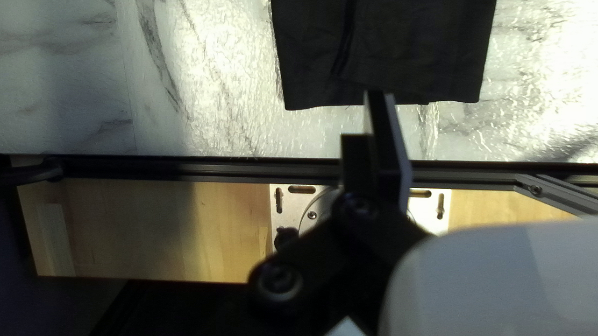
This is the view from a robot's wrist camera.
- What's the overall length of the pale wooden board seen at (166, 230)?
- 280 mm
